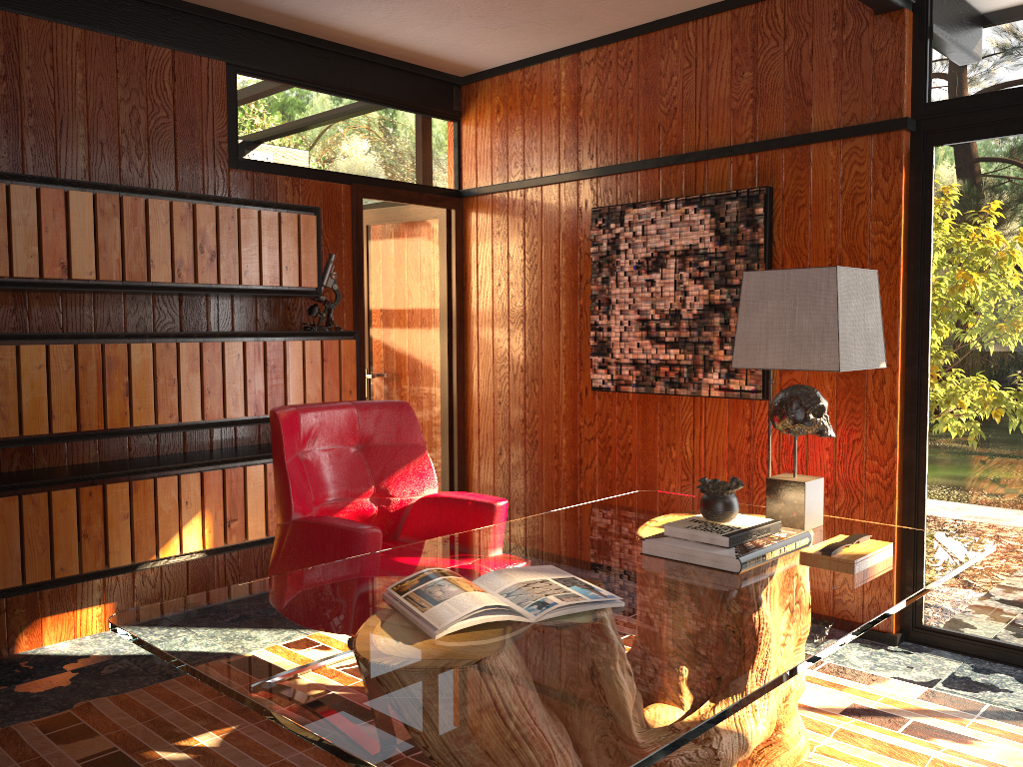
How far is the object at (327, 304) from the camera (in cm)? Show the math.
Opposite edges: (330, 253), (330, 330)
True size ≈ 35.1 cm
Size in the image = 330 - 253 = 77 px
Focal length ≈ 890 px
Distance from the camera = focal length * true size / size in the image = 890 * 35.1 / 77 = 405.7 cm
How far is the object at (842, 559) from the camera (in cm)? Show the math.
Opposite edges: (806, 548), (884, 559)
True size ≈ 19.6 cm
Size in the image = sqrt((884 - 806)^2 + (559 - 548)^2) = 79 px
Distance from the camera = focal length * true size / size in the image = 890 * 19.6 / 79 = 220.8 cm
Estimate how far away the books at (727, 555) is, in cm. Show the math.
Opposite edges: (643, 553), (812, 543)
True size ≈ 43.5 cm
Size in the image = sqrt((812 - 643)^2 + (553 - 543)^2) = 169 px
Distance from the camera = focal length * true size / size in the image = 890 * 43.5 / 169 = 229.1 cm
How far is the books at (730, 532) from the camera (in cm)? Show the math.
Opposite edges: (664, 533), (781, 527)
True size ≈ 30.3 cm
Size in the image = sqrt((781 - 664)^2 + (533 - 527)^2) = 117 px
Distance from the camera = focal length * true size / size in the image = 890 * 30.3 / 117 = 230.5 cm
